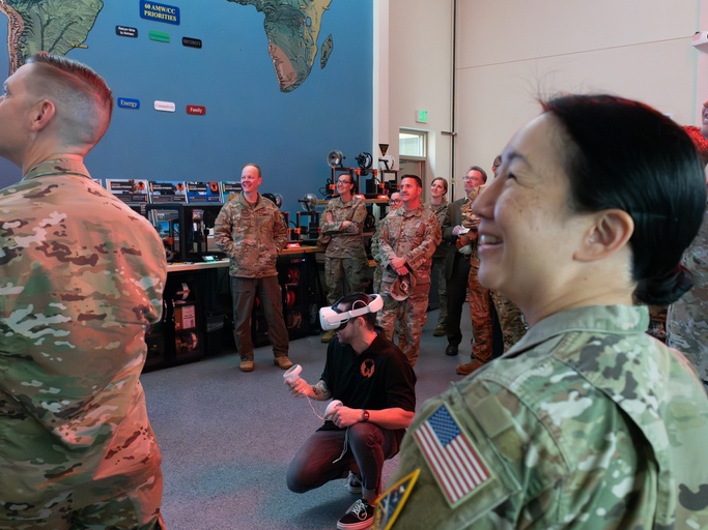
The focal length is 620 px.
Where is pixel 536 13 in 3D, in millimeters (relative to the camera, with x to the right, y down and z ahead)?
(2501, -3450, 8684)

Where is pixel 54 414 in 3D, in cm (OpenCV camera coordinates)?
(-62, 31, 128)

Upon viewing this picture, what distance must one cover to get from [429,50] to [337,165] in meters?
3.11

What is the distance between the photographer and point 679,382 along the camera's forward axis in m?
0.67

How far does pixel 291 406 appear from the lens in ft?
13.9

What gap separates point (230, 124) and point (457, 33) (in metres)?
4.50

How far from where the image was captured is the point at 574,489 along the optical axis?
0.55 metres

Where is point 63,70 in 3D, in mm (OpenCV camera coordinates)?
(-672, -449, 1436)

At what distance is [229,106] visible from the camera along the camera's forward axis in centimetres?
656

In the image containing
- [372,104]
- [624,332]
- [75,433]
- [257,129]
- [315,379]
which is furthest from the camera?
[372,104]

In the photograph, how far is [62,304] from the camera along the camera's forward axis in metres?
1.30

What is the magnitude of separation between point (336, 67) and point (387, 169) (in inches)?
53.9

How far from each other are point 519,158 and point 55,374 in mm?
1054

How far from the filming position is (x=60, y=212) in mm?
1329

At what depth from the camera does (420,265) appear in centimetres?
516

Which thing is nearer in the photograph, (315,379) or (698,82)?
(315,379)

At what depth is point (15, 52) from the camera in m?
4.98

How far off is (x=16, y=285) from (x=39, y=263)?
6 cm

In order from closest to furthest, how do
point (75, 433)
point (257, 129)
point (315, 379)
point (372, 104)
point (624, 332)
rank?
point (624, 332) → point (75, 433) → point (315, 379) → point (257, 129) → point (372, 104)

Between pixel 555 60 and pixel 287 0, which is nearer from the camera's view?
pixel 287 0

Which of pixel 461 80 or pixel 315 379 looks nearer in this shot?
pixel 315 379

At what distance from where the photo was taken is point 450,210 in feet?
23.8

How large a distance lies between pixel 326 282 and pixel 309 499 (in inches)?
143
